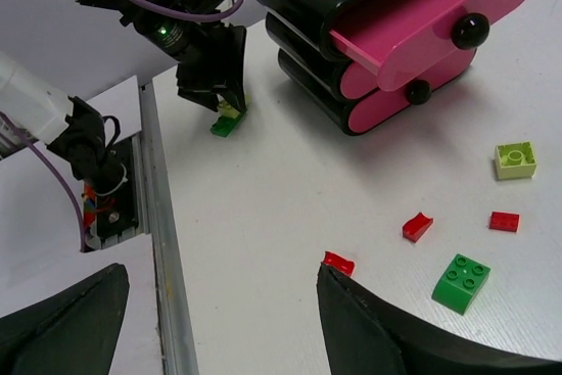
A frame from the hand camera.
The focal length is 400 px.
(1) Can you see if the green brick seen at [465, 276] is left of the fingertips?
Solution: Nope.
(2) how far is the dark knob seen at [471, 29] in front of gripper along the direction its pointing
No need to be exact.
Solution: 28 centimeters.
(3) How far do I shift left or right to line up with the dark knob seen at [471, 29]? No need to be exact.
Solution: Right by 21 centimeters.
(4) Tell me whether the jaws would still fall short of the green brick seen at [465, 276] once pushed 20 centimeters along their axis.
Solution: Nope.
